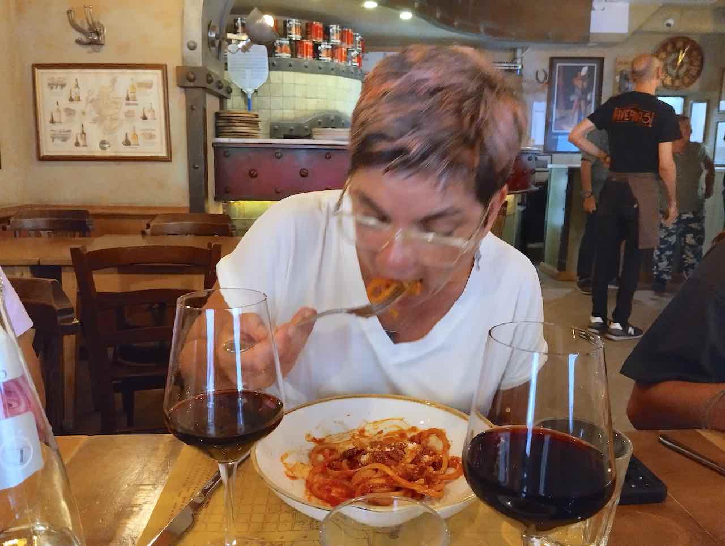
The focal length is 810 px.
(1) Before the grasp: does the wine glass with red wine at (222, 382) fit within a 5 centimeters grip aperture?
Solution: nope
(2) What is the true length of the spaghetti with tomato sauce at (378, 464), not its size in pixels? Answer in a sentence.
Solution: I make the spaghetti with tomato sauce at (378, 464) about 15.2 centimeters.
